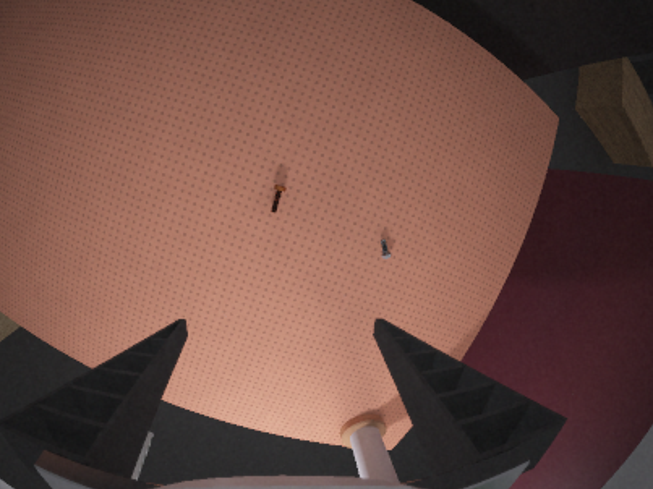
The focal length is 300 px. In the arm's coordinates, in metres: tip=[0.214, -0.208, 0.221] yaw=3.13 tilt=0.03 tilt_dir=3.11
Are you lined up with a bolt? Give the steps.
Bolt: pixel (277, 196)
Going straight down, the gripper lands at: (274, 220)
Error right in the picture ≈ 0.005 m
Error up in the picture ≈ 0.032 m
Picture right, in the arm's axes = (cos(yaw), sin(yaw)) = (cos(3.13), sin(3.13)) = (-1.000, 0.012)
Picture up, in the arm's axes = (-sin(yaw), cos(yaw)) = (-0.012, -1.000)
Move = error right · picture right + error up · picture up = 0.005 · (-1.000, 0.012) + 0.032 · (-0.012, -1.000) = (-0.005, -0.032) m
New position = tip + move = (0.214, -0.208) + (-0.005, -0.032) = (0.209, -0.240) m
Distance to move = √((-0.005)² + (-0.032)²) = 0.032 m
Lined up (within 0.02 m)? 0.032 ≥ 0.02, so no
